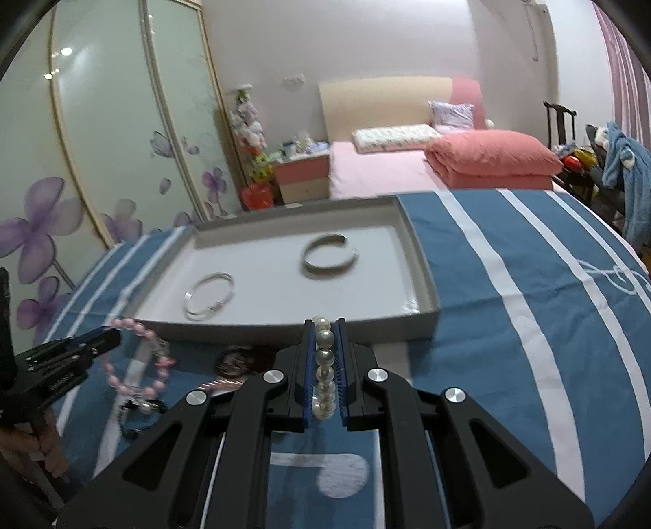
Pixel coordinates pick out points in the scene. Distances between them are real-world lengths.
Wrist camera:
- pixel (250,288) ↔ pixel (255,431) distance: 0.23 metres
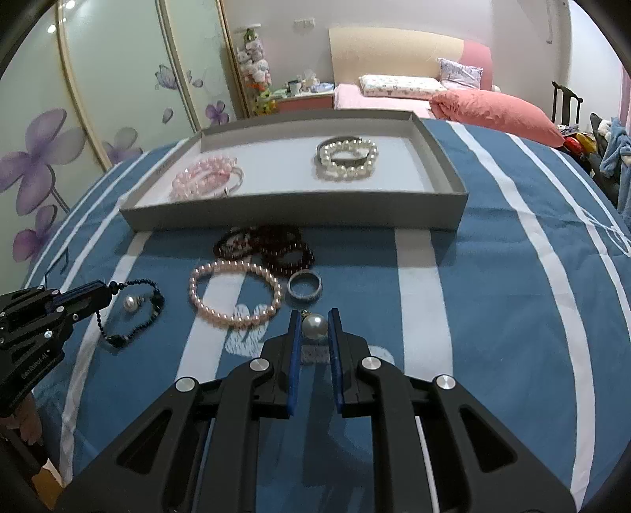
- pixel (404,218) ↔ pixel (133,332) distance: 0.22 metres
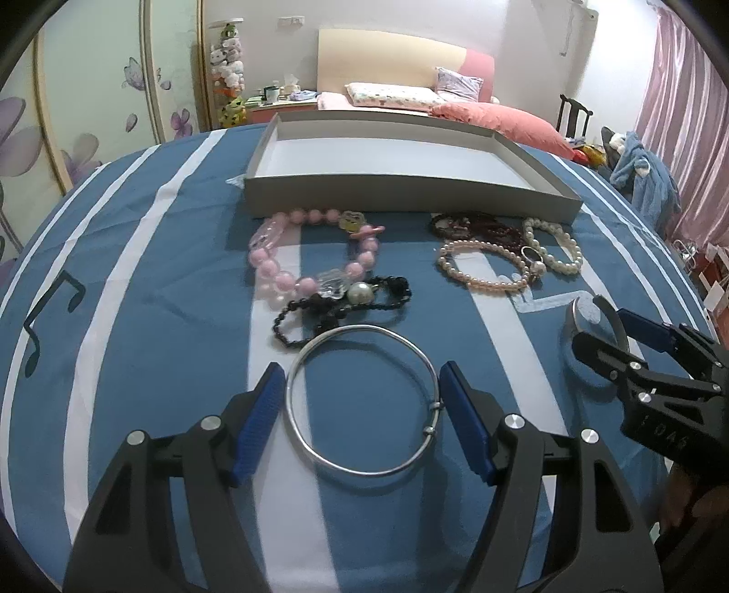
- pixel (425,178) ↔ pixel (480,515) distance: 0.21 metres
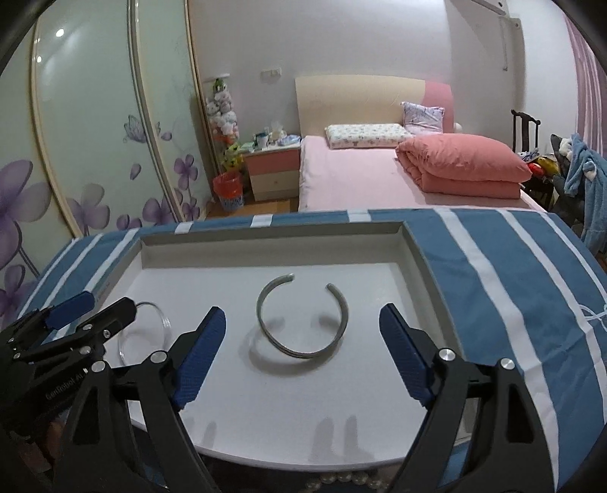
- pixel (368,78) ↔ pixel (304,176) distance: 1.21 metres
